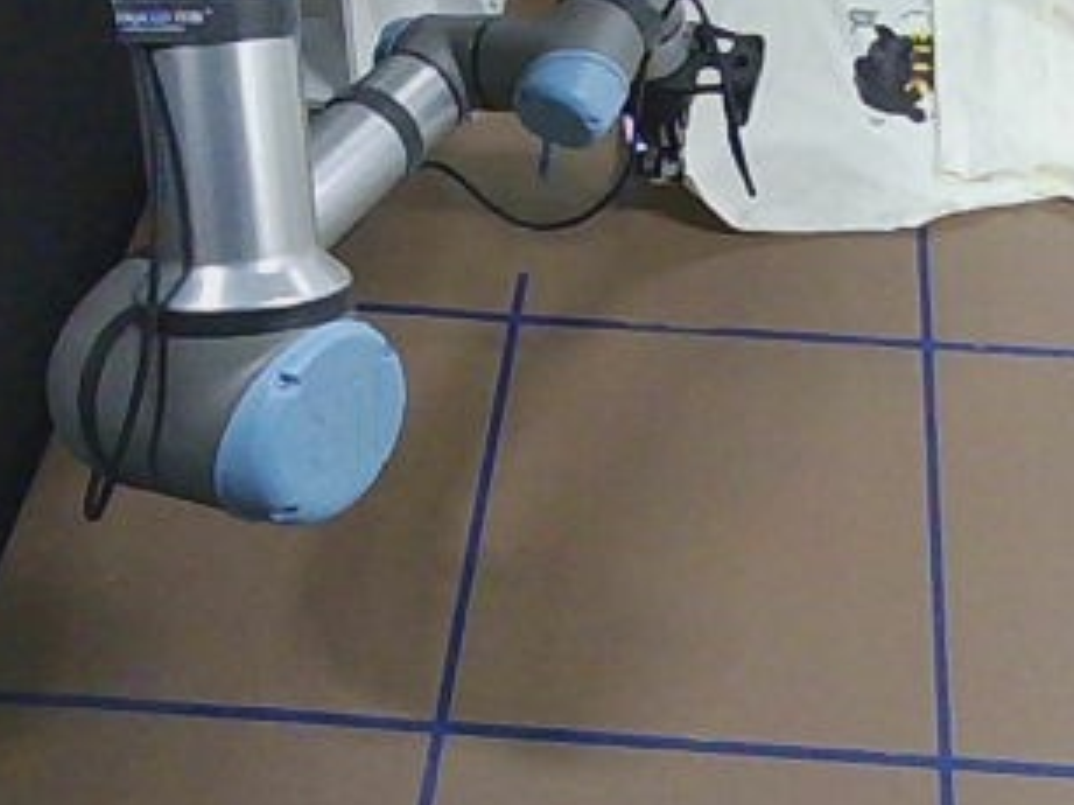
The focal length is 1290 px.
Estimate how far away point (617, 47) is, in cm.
96.2
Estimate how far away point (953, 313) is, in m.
1.259
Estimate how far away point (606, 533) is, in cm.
111.9
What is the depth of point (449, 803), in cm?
98.7
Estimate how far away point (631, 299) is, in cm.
126.6
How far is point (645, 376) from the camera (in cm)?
121.4
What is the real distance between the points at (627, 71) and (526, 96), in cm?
8.0
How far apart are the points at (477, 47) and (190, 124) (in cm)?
37.2
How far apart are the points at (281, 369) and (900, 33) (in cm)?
101.6
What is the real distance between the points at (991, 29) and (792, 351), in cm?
51.6
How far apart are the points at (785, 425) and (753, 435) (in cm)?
3.1
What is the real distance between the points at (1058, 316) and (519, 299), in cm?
52.5
